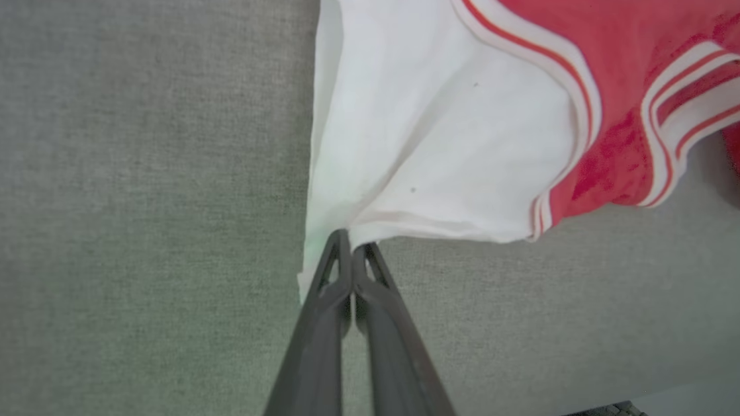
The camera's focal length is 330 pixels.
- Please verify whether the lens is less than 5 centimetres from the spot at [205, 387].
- no
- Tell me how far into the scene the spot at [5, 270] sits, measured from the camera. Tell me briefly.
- Looks like 10.4 centimetres.
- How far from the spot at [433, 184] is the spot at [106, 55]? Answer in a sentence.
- My estimate is 12.8 centimetres.
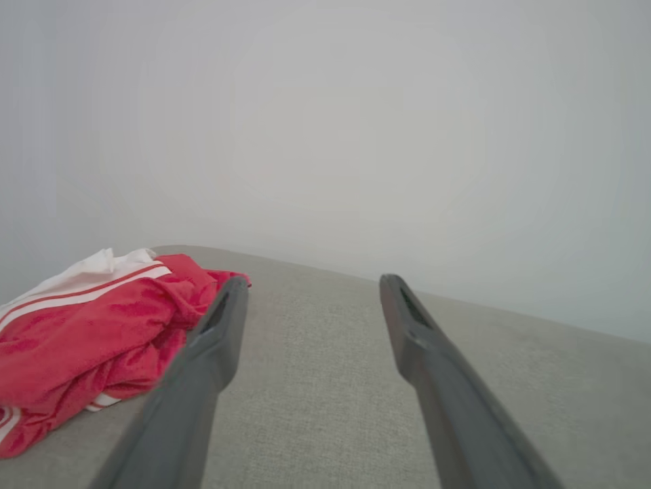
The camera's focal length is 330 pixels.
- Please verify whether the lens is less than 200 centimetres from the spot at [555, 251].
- yes
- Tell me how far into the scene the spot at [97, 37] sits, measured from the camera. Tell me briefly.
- Looks like 52.1 centimetres.
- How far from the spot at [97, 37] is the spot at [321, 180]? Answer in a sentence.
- My estimate is 44.7 centimetres.
